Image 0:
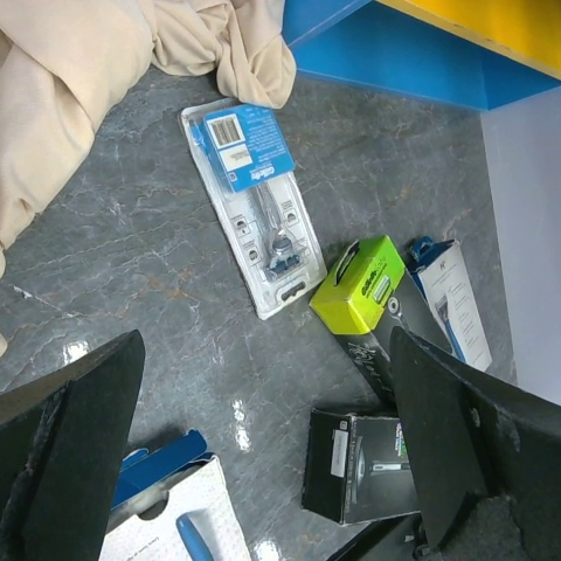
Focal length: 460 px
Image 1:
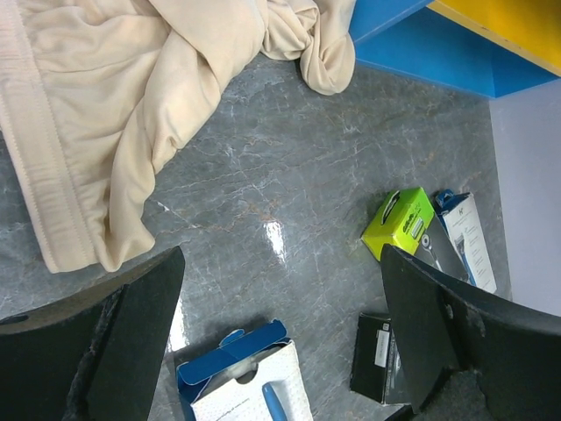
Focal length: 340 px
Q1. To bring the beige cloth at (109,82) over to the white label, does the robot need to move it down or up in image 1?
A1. down

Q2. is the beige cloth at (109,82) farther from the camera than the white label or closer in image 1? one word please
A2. closer

